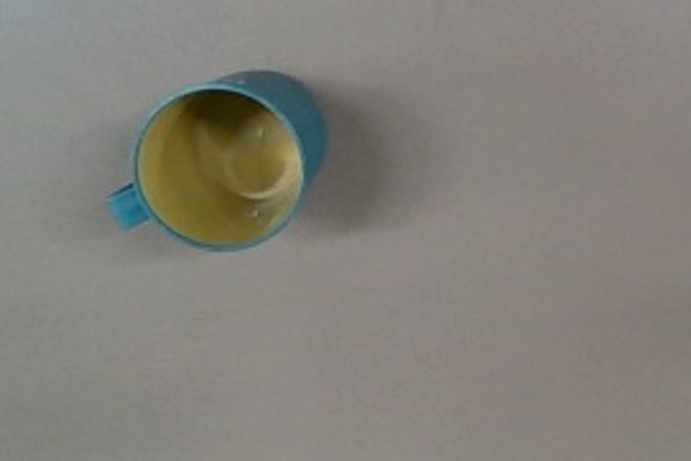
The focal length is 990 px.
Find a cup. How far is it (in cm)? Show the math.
Location: (228, 156)
Edges: (188, 239), (265, 73)
Span in pixels = sqrt((265 - 188)^2 + (239 - 73)^2) = 183 px
True span ≈ 9.5 cm
Distance from the camera = focal length * true span / span in pixels = 990 * 9.5 / 183 = 51.4 cm
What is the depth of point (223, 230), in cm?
51.8
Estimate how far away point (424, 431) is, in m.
0.605
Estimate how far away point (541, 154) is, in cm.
56.6
